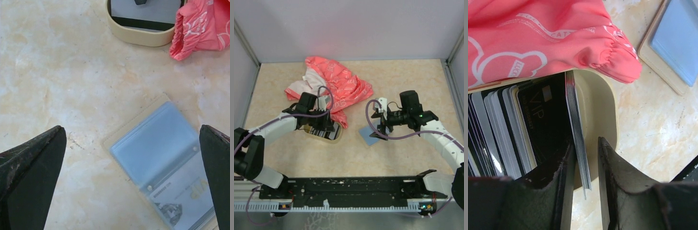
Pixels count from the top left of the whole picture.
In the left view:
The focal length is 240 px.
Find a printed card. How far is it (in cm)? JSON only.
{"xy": [175, 199], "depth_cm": 27.0}
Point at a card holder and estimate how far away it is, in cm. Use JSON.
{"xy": [164, 158], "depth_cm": 28.5}
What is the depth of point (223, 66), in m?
0.328
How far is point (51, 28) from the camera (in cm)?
34.2
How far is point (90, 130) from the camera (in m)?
0.303
